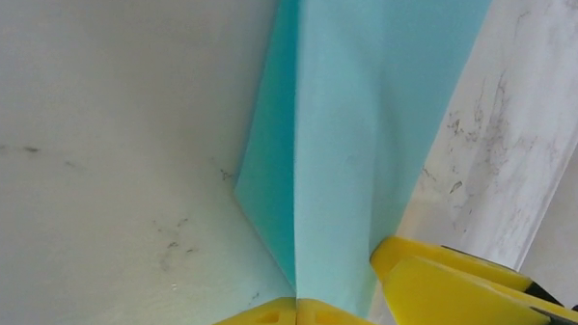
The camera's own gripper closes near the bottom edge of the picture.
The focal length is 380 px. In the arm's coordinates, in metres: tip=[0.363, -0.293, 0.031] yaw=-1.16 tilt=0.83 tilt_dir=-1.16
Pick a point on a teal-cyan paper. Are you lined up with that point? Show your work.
Teal-cyan paper: at (385, 38)
Going straight down, the gripper lands at: (249, 284)
Gap right in the picture: about 0.054 m
Gap up in the picture: about 0.061 m
Picture right, in the arm's axes = (cos(yaw), sin(yaw)) = (cos(-1.16), sin(-1.16)) = (0.399, -0.917)
Picture up, in the arm's axes = (-sin(yaw), cos(yaw)) = (0.917, 0.399)
Move = gap right * picture right + gap up * picture up = 0.054 * (0.399, -0.917) + 0.061 * (0.917, 0.399) = (0.077, -0.025) m
New position = tip + move = (0.363, -0.293) + (0.077, -0.025) = (0.440, -0.318) m
Distance to move = sqrt(0.077^2 + (-0.025)^2) = 0.081 m
Lined up (within 0.02 m)? 0.081 >= 0.02, so no
